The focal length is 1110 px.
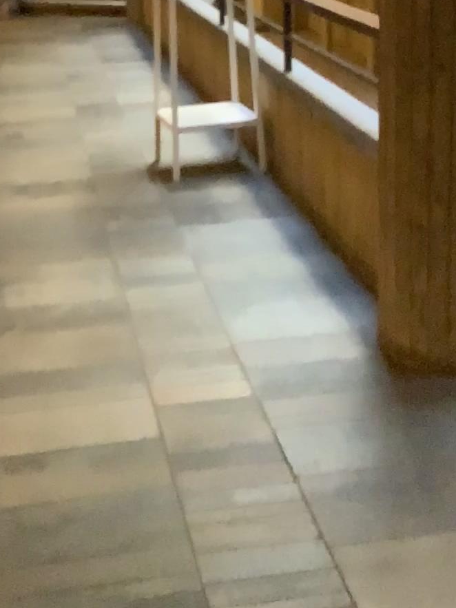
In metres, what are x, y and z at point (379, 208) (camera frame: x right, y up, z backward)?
(0.48, 0.30, -3.49)

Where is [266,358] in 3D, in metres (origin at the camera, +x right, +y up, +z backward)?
(0.12, -0.17, -3.60)

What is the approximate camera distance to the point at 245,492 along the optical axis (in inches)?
113

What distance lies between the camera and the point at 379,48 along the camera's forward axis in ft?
10.8

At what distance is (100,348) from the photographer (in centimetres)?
371

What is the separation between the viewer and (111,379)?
3489 millimetres

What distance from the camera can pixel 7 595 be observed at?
2.50 metres

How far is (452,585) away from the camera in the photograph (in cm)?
251

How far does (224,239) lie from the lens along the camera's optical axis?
15.4 ft

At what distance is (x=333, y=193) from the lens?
4.33m

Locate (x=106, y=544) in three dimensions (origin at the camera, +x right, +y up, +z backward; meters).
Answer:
(-0.28, -0.55, -2.67)

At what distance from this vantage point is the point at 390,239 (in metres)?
3.45
